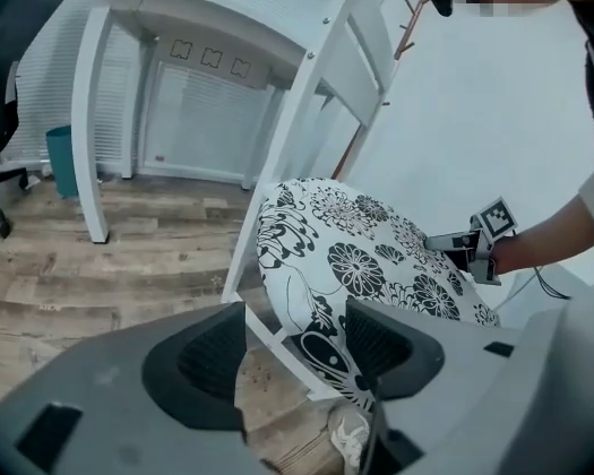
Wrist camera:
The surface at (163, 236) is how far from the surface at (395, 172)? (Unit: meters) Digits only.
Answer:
1.279
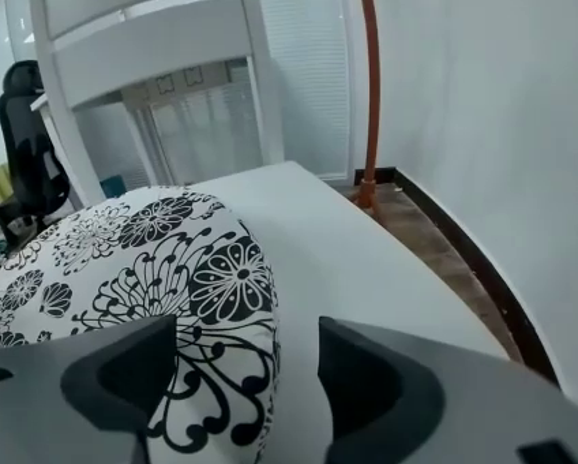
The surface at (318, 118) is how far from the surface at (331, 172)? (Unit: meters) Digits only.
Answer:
0.313
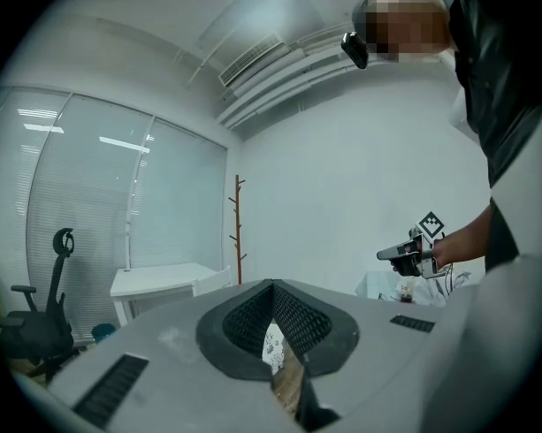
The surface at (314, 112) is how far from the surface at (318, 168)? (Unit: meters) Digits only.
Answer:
0.748
